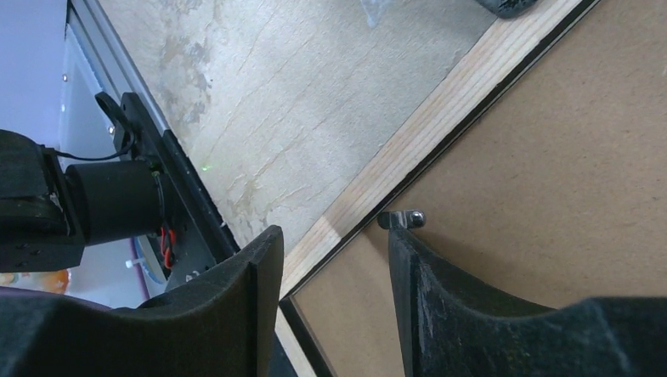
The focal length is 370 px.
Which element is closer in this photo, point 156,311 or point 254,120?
point 156,311

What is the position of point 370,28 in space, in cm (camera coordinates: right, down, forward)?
(1.6, -7.0, 16.1)

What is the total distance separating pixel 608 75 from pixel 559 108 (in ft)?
0.04

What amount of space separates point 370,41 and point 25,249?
0.760 ft

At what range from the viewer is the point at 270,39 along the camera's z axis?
0.21 m

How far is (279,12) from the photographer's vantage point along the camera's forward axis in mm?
199

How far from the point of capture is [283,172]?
0.21 m

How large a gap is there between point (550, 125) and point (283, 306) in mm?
156

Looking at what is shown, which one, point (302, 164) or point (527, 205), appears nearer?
point (527, 205)

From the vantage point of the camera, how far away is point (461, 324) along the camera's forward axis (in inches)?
2.36

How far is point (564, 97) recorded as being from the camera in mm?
105

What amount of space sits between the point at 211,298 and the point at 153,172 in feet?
0.83

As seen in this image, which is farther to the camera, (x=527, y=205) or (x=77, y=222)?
(x=77, y=222)

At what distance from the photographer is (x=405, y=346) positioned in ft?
0.36

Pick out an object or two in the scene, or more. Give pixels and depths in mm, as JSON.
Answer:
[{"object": "rail", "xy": [432, 121], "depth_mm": 125}, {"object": "small metal clip", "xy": [402, 217], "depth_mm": 148}]

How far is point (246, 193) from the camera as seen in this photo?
244 millimetres

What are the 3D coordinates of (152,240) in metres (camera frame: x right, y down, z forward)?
(-0.164, 0.047, 0.334)

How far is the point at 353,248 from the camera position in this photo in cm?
17.0
